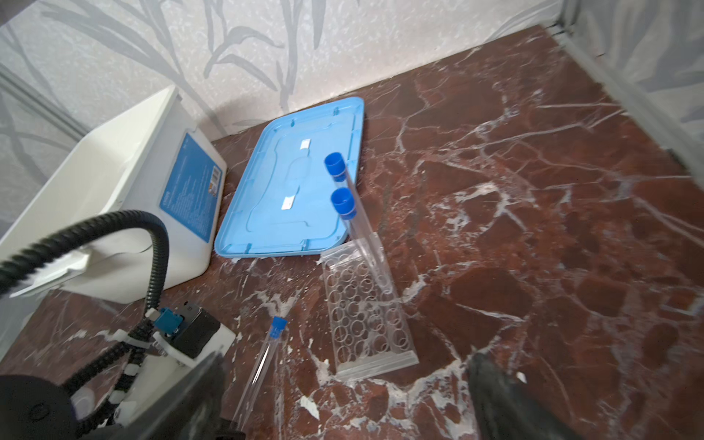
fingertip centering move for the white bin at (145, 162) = Left by 10.8 inches, then up by 0.0 inches
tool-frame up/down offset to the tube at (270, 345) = Down by 7.2 inches
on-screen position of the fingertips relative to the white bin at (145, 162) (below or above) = Below
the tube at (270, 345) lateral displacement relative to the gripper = Left by 3.5 inches
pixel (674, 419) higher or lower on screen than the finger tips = Lower
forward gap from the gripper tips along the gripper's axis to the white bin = 11.3 inches
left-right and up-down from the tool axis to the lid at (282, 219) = Left by 3.8 inches, then down by 3.8 inches
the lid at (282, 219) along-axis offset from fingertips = 12.3 inches
